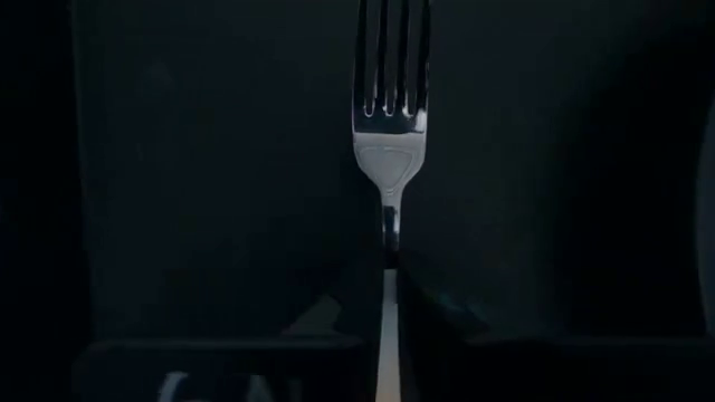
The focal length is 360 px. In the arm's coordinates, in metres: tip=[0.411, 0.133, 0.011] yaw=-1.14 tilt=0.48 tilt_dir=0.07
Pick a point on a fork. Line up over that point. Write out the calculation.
Fork: pixel (389, 168)
Where the gripper would land: (383, 265)
Error right in the picture: about -0.003 m
Error up in the picture: about 0.029 m
Picture right, in the arm's axes = (cos(yaw), sin(yaw)) = (cos(-1.14), sin(-1.14)) = (0.418, -0.909)
Picture up, in the arm's axes = (-sin(yaw), cos(yaw)) = (0.909, 0.418)
Move = error right * picture right + error up * picture up = -0.003 * (0.418, -0.909) + 0.029 * (0.909, 0.418) = (0.025, 0.015) m
New position = tip + move = (0.411, 0.133) + (0.025, 0.015) = (0.436, 0.148) m
Distance to move = sqrt(0.025^2 + 0.015^2) = 0.029 m
Already lined up (within 0.02 m)? 0.029 >= 0.02, so no
